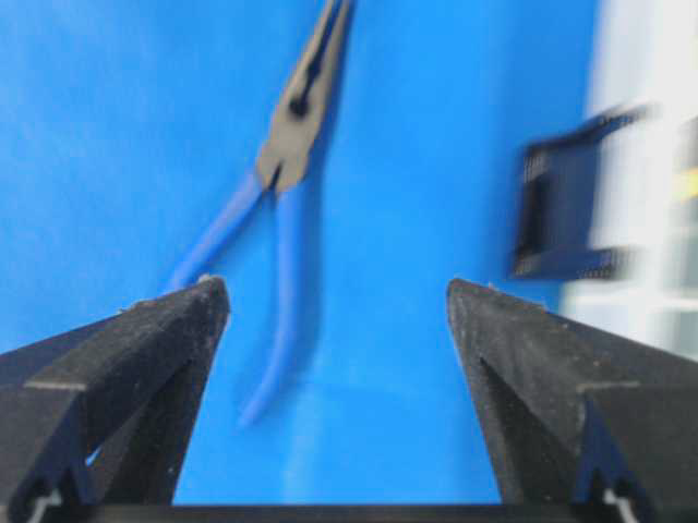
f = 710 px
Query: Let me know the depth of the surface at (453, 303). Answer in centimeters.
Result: 15.4 centimeters
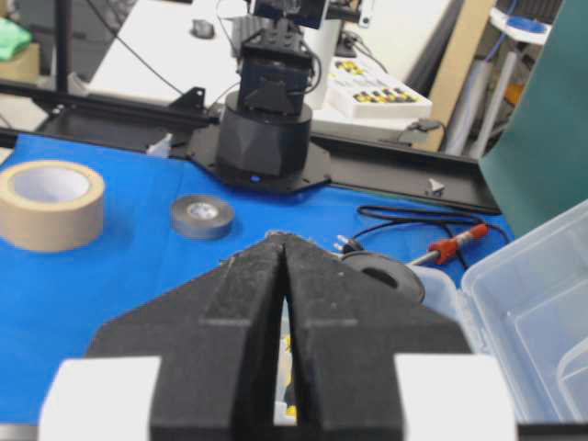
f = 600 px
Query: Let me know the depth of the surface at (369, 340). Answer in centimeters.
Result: 8.4 centimeters
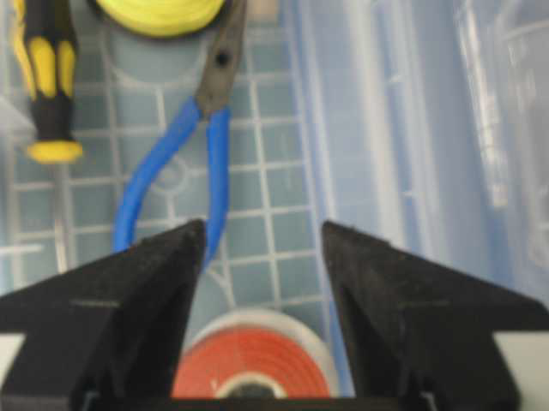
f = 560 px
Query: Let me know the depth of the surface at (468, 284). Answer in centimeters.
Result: 9.8 centimeters
